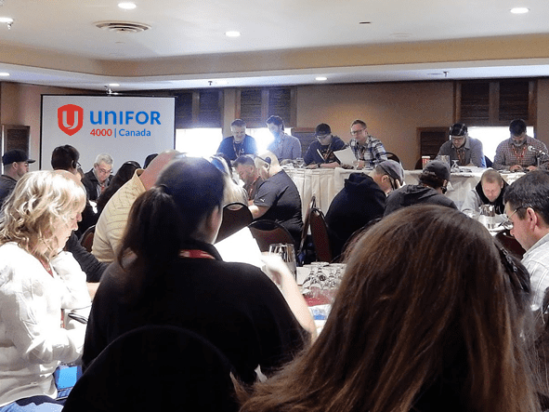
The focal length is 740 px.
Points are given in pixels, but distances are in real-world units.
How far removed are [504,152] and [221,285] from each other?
7.80 m

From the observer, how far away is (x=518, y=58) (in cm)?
941

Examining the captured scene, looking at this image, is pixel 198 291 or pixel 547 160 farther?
pixel 547 160

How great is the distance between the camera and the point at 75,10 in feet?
26.6

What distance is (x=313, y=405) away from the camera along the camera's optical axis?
2.92 feet

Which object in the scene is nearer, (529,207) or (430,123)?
(529,207)

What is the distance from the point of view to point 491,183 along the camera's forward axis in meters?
6.44

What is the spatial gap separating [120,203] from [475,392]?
2720mm

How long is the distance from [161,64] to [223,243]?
32.6 feet

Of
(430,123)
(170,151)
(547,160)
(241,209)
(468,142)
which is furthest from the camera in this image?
(430,123)

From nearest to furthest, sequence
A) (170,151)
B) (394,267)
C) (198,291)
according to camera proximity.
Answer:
(394,267)
(198,291)
(170,151)

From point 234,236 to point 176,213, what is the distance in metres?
0.78

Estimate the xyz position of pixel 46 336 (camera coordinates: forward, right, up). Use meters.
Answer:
(2.08, -0.63, -0.36)

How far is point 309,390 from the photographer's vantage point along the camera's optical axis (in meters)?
0.91

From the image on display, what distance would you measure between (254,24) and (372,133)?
13.4 feet

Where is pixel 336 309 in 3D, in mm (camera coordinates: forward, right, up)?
(922, 78, -129)

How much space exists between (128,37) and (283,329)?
8829 millimetres

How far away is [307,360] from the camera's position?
0.94m

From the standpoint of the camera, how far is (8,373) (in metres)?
2.11

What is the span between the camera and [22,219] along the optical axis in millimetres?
2271

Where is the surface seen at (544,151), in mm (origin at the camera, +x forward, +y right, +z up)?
(8351, 3113, 632)

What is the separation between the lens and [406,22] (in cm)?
839

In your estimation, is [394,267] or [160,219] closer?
[394,267]
